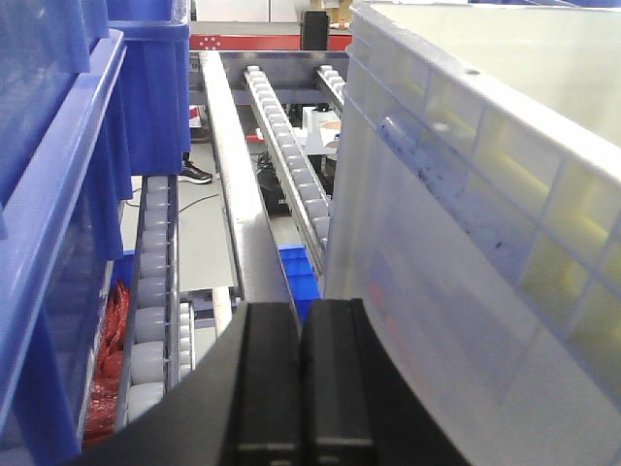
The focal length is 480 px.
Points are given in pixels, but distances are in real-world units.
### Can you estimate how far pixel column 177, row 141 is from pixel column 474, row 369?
about 436 millimetres

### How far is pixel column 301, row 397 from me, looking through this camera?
about 84 millimetres

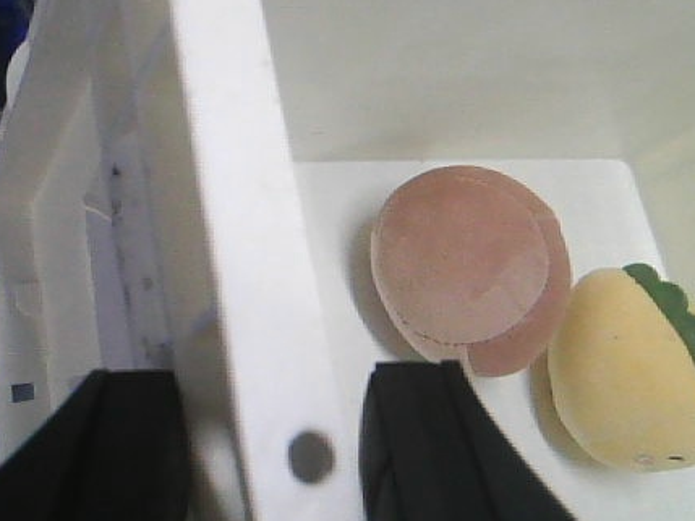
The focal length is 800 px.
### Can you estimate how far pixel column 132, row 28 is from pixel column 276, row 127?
about 32 millimetres

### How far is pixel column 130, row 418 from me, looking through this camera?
about 95 millimetres

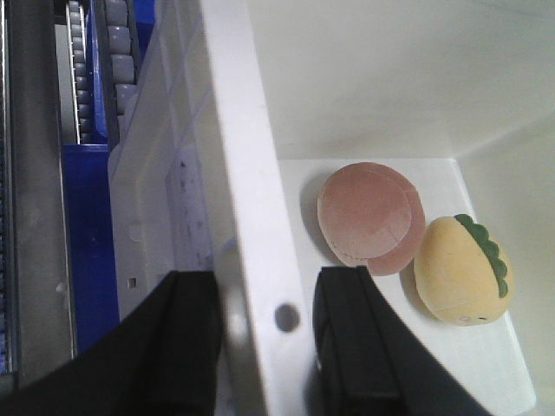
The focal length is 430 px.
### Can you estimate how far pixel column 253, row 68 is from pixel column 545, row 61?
about 287 millimetres

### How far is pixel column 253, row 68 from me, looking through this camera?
about 112 millimetres

